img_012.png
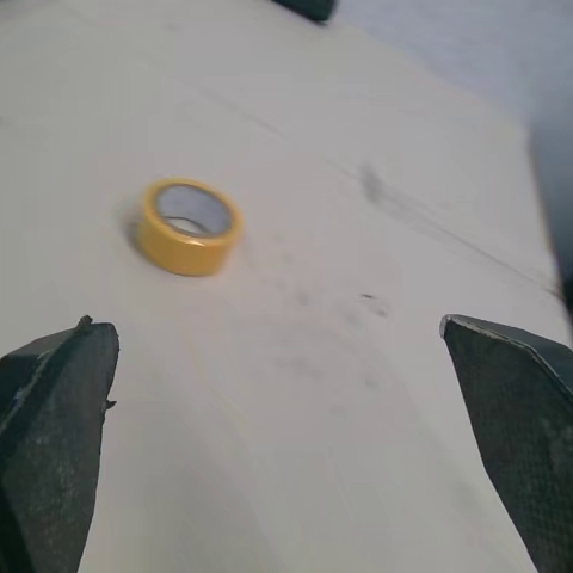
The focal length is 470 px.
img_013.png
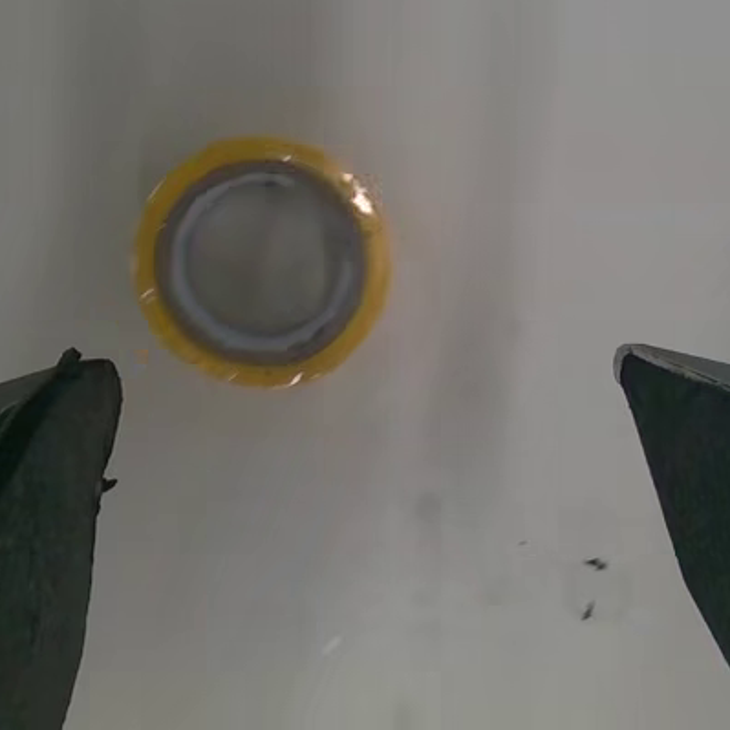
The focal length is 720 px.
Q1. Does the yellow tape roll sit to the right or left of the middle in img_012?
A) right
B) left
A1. B

